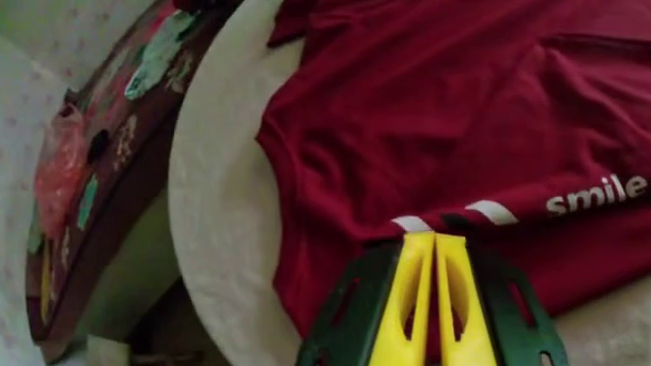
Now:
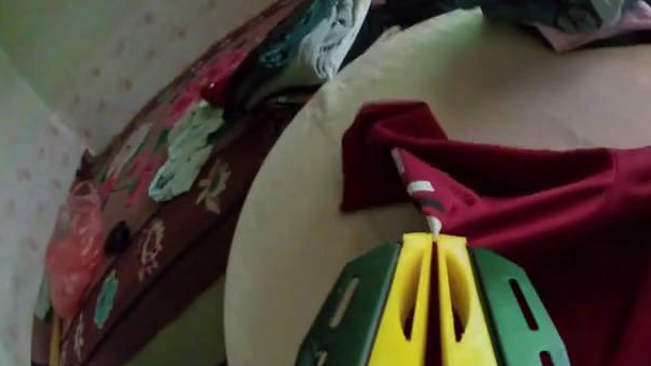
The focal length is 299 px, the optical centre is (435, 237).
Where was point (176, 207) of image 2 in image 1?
[148, 99]
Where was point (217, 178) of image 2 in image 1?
[183, 64]
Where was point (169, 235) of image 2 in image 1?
[141, 123]
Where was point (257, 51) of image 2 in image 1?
out of view
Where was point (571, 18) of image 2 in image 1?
out of view
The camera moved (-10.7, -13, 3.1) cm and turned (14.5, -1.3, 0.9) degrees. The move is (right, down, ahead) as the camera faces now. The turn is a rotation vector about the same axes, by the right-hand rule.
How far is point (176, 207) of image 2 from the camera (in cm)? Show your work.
Same point in image 1: (148, 99)
Lens distortion: too large to triangulate
Depth: about 54.4 cm
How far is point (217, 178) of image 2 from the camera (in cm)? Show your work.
Same point in image 1: (183, 64)
Lens distortion: too large to triangulate
Depth: about 54.0 cm
